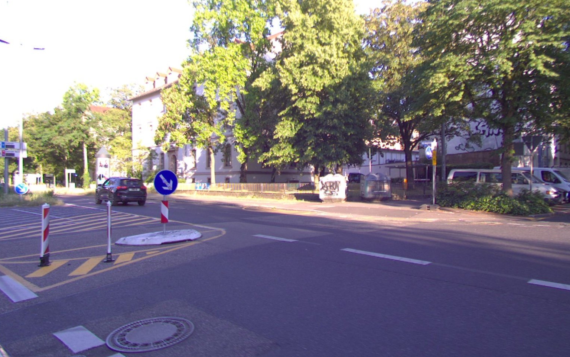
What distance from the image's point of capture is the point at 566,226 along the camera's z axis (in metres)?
12.3

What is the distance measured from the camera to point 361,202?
22.5 meters

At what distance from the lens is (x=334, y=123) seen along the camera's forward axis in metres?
23.4

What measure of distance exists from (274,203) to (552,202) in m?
15.7

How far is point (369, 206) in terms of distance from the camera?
21.0 metres

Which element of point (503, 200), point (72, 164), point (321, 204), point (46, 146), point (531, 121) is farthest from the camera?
point (72, 164)

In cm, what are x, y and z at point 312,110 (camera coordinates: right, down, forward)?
(178, -429, 2390)

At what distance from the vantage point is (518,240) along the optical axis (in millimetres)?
9255

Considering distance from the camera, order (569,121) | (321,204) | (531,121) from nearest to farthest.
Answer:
1. (531,121)
2. (321,204)
3. (569,121)

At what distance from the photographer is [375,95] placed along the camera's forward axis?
2561cm

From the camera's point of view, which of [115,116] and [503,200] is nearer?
[503,200]

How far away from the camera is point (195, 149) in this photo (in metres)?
38.5

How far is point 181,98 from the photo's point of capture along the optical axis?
32.2 metres

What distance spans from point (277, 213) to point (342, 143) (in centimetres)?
737

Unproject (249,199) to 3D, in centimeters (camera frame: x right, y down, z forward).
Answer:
(-268, 152, 2812)

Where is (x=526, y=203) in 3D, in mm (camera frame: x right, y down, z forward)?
(10261, 1040, 15549)

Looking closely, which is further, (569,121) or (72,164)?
(72,164)

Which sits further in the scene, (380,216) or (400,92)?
(400,92)

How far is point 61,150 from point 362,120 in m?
35.7

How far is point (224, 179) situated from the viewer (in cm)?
4141

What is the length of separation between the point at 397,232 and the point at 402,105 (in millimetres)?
12934

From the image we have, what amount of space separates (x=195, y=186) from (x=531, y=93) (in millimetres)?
36702

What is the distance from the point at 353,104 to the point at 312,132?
339 centimetres
